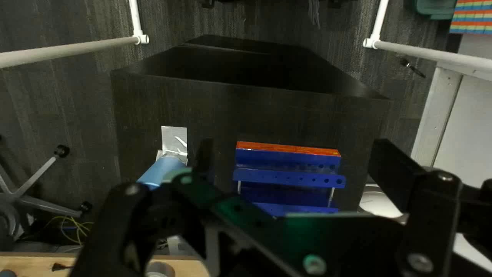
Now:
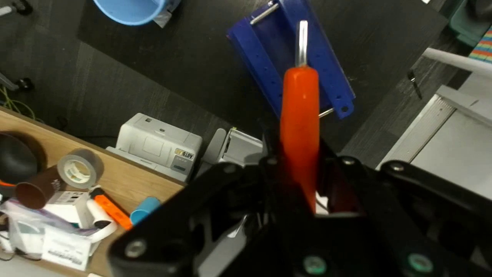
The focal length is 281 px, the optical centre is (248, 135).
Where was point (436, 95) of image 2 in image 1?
[437, 68]
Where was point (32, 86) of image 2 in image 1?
[91, 205]
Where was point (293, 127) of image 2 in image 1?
out of view
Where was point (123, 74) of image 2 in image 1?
hidden
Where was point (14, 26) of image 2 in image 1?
[60, 166]
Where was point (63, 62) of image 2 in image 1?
[107, 178]
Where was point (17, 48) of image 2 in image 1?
[69, 181]
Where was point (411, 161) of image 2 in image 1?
[443, 135]
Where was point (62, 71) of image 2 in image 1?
[109, 185]
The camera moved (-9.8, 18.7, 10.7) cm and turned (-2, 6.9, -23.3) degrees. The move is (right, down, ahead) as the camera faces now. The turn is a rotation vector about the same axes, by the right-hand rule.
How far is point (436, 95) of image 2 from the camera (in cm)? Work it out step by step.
In image 1: (437, 68)
Lens distortion: small
With the camera's turn undone = (437, 68) rotated by (2, -6.9, 23.3) degrees = (405, 132)
Parallax in y = 132 - 95 = 37 px
Pixels from centre = 132 - 135 = -3 px
Depth = (focal length * move down - pixels from centre * move ahead) / parallax = (281 * 18.7 - (-3) * 10.7) / 37 = (5254.7 - (-32.1)) / 37 = 5286.8 / 37 = 142.9 cm
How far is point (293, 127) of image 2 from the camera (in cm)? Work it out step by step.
In image 1: out of view, so can't triangulate
Estimated depth ≈ 15.2 cm
